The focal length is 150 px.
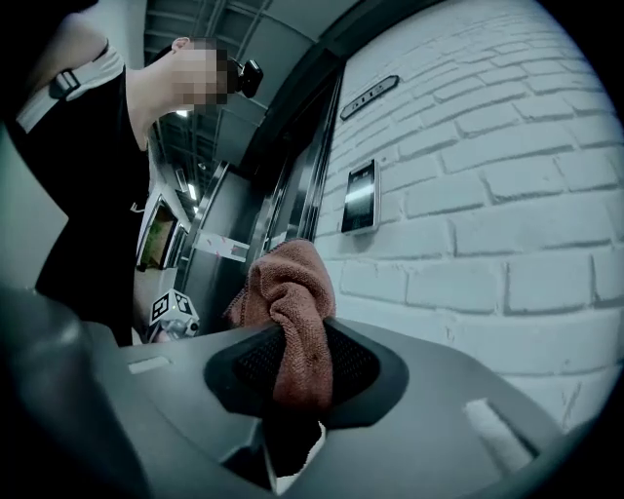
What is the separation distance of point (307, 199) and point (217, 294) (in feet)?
6.191

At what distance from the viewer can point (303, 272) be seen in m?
0.108

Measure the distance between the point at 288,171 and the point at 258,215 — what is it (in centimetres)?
96.5

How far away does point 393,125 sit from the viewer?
0.892ft

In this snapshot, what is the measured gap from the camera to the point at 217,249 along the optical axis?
69.56 inches

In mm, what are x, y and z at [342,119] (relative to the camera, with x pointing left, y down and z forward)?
(-120, -495, 459)

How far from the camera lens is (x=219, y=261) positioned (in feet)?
5.761

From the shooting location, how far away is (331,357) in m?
0.093

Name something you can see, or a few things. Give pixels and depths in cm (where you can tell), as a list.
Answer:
- cloth (292, 291): 10.2 cm
- narrow plaque (369, 95)

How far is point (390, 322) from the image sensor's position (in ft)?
0.604

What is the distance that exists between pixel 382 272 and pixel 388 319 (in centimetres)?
7.2

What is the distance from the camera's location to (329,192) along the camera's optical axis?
0.402 meters

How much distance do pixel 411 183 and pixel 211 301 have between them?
215.7cm

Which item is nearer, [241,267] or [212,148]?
[241,267]

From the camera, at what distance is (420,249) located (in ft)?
0.596

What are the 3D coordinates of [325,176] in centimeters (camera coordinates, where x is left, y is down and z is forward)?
(-4.2, -22.1, 43.7)

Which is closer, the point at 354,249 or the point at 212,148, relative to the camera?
the point at 354,249

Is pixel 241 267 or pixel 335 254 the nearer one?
pixel 335 254
